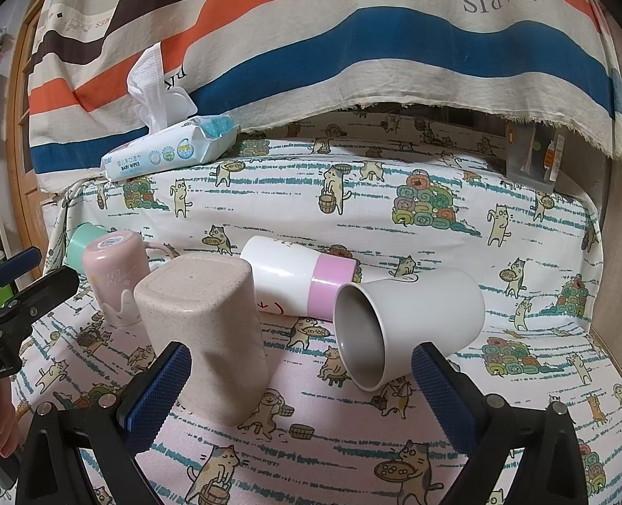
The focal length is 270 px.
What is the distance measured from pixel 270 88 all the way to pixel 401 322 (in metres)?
0.321

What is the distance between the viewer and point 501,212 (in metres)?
0.244

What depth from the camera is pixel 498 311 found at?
10.97 inches

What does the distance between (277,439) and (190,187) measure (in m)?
0.291

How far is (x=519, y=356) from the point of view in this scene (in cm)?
19.3

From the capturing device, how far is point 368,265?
306mm

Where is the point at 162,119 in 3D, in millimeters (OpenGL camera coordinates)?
(-215, 199, -311)

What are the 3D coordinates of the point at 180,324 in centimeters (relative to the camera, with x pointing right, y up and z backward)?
(-6.5, -3.5, -11.7)

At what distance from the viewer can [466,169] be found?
0.281 metres

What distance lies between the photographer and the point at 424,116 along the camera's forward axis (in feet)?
1.210

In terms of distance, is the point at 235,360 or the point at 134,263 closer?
the point at 235,360

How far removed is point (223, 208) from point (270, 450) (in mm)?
255

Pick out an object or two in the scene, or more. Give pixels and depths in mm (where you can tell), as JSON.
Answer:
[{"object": "beige speckled cup", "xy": [211, 334], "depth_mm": 123}, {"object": "pink mug", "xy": [115, 277], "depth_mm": 219}, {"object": "pink band", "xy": [332, 286]}, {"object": "grey cup", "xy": [405, 325], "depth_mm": 152}, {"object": "mint cup", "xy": [79, 241], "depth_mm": 314}]

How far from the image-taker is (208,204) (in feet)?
0.989

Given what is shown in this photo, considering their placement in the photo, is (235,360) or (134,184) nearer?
(235,360)

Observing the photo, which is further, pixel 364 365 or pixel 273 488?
pixel 364 365

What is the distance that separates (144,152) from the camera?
290 millimetres

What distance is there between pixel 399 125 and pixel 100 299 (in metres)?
0.478
